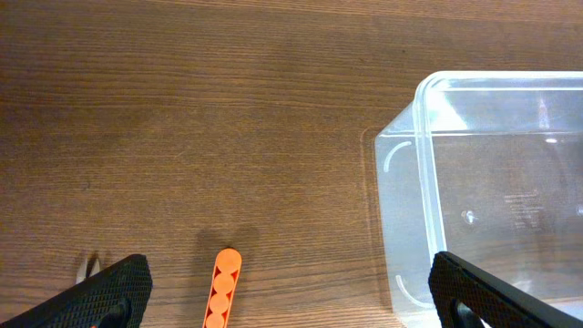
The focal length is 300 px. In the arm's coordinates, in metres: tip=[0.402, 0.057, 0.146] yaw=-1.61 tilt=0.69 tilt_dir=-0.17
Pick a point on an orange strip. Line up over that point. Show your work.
Orange strip: pixel (228, 262)
Where the gripper would land: (272, 247)
Offset right in the picture ≈ -0.034 m
Offset up in the picture ≈ -0.010 m
Picture right, in the arm's axes = (cos(yaw), sin(yaw)) = (cos(-1.61), sin(-1.61)) = (-0.039, -0.999)
Picture up, in the arm's axes = (-sin(yaw), cos(yaw)) = (0.999, -0.039)
Move = offset right * picture right + offset up * picture up = -0.034 * (-0.039, -0.999) + (-0.010) * (0.999, -0.039) = (-0.009, 0.034) m
Target = tip + move = (0.402, 0.057) + (-0.009, 0.034) = (0.393, 0.091) m
Length of the move = sqrt((-0.009)^2 + 0.034^2) = 0.035 m
Already lined up (within 0.02 m)? 0.035 >= 0.02, so no
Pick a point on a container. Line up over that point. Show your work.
Container: pixel (478, 150)
Where the gripper would land: (272, 247)
Offset right in the picture ≈ 0.200 m
Offset up in the picture ≈ 0.090 m
Picture right, in the arm's axes = (cos(yaw), sin(yaw)) = (cos(-1.61), sin(-1.61)) = (-0.039, -0.999)
Picture up, in the arm's axes = (-sin(yaw), cos(yaw)) = (0.999, -0.039)
Move = offset right * picture right + offset up * picture up = 0.200 * (-0.039, -0.999) + 0.090 * (0.999, -0.039) = (0.082, -0.203) m
Target = tip + move = (0.402, 0.057) + (0.082, -0.203) = (0.484, -0.146) m
Length of the move = sqrt(0.082^2 + (-0.203)^2) = 0.219 m
Already lined up (within 0.02 m)? 0.219 >= 0.02, so no
